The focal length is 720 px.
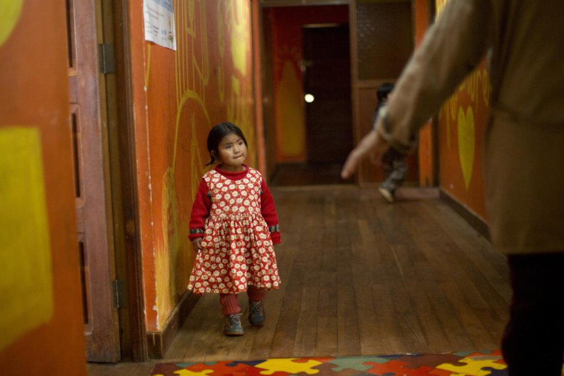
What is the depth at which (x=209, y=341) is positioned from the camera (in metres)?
2.85

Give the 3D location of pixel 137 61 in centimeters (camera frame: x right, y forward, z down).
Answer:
(-52, 258, -45)

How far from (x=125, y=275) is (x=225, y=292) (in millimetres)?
467

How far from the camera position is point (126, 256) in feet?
8.60

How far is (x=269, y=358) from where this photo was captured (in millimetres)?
2596

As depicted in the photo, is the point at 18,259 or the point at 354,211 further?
the point at 354,211

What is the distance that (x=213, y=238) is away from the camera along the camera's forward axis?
2886 mm

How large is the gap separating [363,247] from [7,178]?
318 centimetres

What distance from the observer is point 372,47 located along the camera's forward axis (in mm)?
7453

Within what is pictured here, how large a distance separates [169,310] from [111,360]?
346 millimetres

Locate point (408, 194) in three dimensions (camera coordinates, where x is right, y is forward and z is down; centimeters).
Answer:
(121, 694, 6)

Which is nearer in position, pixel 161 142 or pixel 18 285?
pixel 18 285

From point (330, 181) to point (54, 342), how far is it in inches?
253

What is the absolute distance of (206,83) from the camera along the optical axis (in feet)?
12.4

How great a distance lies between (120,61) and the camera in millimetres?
2533

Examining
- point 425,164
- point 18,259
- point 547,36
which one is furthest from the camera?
point 425,164

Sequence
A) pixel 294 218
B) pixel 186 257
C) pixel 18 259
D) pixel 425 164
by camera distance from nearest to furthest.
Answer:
pixel 18 259
pixel 186 257
pixel 294 218
pixel 425 164

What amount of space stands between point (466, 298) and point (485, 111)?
1.66 meters

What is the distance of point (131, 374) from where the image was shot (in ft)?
8.24

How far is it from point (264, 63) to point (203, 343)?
5873mm

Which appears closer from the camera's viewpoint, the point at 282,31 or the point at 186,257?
the point at 186,257

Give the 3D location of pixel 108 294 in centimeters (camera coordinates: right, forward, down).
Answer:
(-63, 262, 39)

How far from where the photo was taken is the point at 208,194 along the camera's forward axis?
2.91 metres
